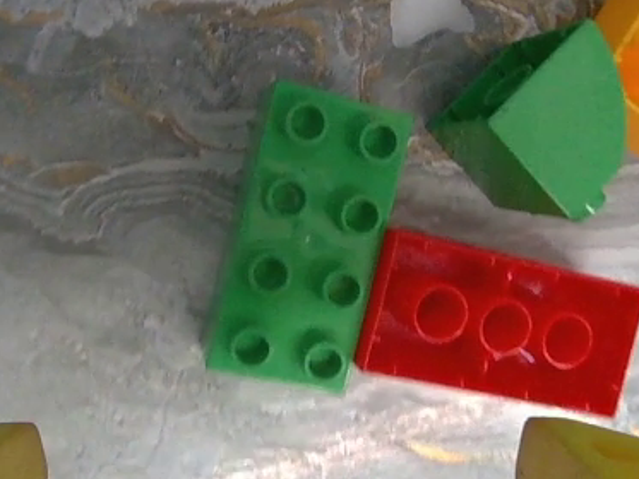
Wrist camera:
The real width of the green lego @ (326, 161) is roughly 3.1 cm.
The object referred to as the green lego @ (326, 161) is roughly 6.2 cm long.
